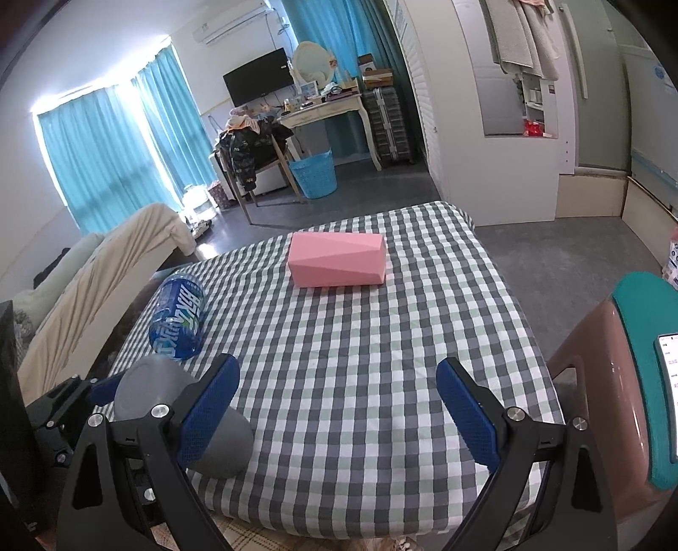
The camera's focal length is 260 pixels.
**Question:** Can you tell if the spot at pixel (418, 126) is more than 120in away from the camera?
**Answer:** no

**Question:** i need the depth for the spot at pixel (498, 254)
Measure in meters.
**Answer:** I'd say 0.980m.

